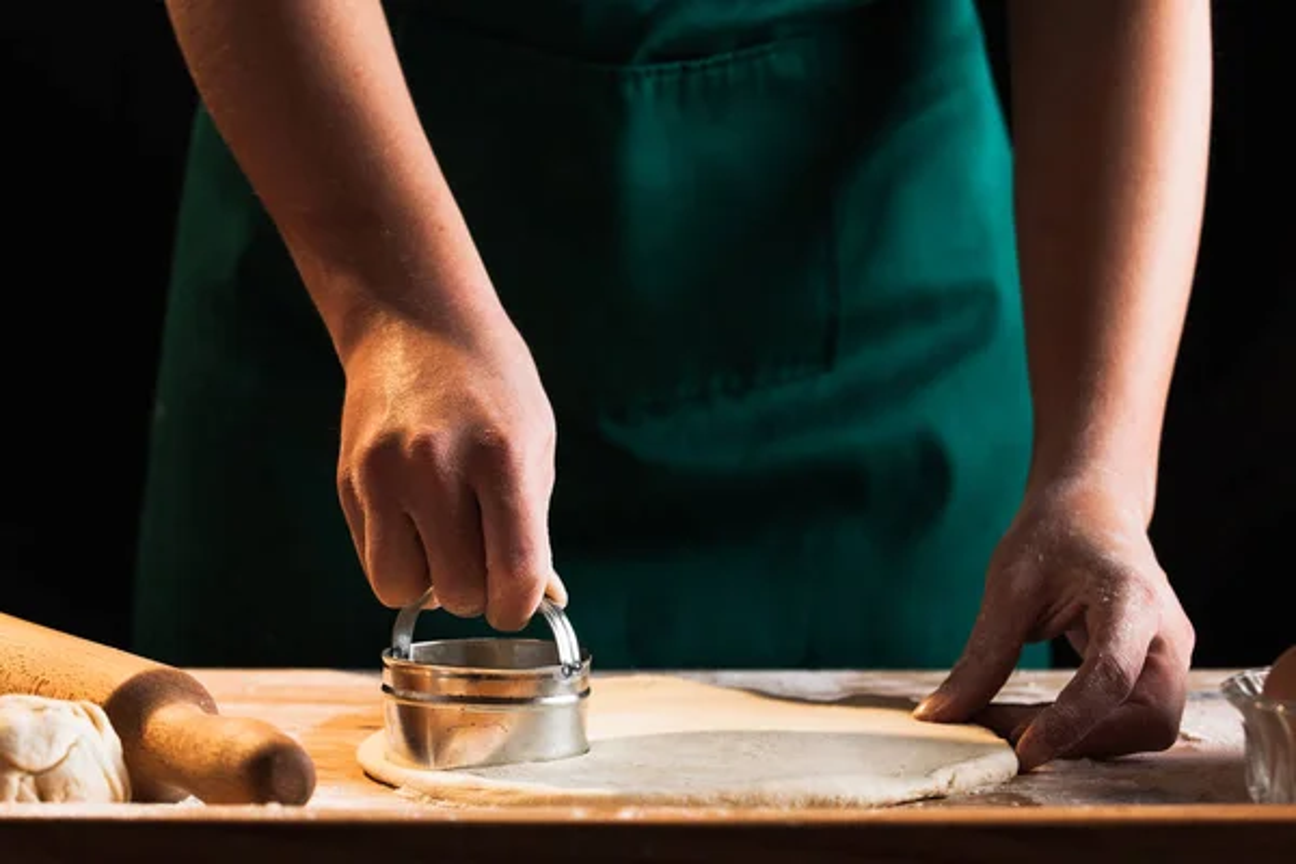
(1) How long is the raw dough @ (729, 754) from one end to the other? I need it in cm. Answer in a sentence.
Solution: The longest measurement of the raw dough @ (729, 754) is around 25.6 centimetres.
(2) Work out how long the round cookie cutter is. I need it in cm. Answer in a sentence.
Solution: Lengthwise, the round cookie cutter comes in at around 8.0 centimetres.
